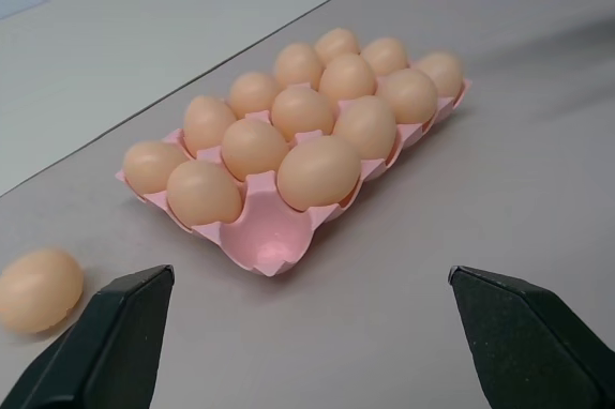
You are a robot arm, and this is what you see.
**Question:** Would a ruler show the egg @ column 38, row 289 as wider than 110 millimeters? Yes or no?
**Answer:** no

